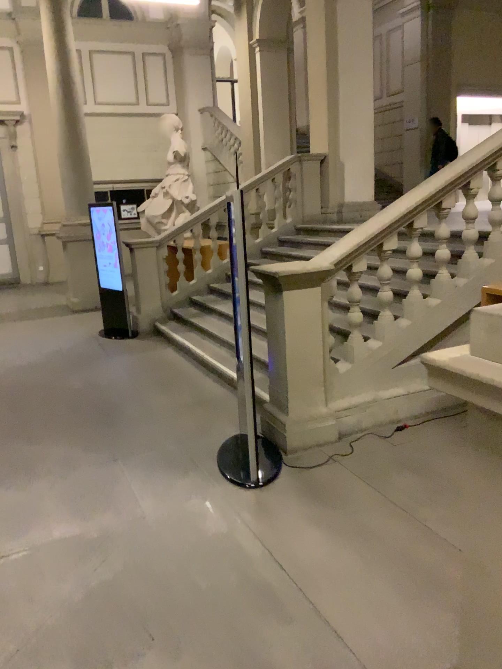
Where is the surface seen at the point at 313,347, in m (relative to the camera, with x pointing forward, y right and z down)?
(3.87, 0.44, 0.14)

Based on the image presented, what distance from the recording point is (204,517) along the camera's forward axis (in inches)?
124

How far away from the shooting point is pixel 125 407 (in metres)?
4.89

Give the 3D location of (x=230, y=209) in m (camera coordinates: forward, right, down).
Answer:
(3.79, -0.13, -0.80)

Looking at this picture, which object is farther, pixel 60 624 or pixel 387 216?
pixel 387 216

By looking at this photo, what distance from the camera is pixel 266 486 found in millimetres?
3469

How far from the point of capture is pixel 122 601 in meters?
2.52

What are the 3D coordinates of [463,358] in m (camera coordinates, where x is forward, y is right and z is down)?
(1.48, 0.57, 0.08)

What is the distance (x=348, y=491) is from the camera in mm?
3357

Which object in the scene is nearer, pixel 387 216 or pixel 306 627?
pixel 306 627

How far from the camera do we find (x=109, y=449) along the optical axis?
13.4 feet

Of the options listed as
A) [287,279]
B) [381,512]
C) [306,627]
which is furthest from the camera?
[287,279]

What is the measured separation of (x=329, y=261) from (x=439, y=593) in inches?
84.6

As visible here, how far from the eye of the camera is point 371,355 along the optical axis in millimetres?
4246

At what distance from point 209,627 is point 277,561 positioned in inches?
20.1

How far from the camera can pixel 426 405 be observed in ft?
14.1

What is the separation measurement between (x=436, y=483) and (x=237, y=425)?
5.14 ft

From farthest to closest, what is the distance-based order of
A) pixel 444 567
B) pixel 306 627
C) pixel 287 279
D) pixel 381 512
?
pixel 287 279 → pixel 381 512 → pixel 444 567 → pixel 306 627

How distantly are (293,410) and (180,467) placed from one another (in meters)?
0.87

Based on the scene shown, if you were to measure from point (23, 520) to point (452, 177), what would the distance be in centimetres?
380

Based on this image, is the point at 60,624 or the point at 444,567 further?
the point at 444,567

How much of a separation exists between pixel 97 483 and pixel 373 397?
2.09 metres

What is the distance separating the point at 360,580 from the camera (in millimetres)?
2576
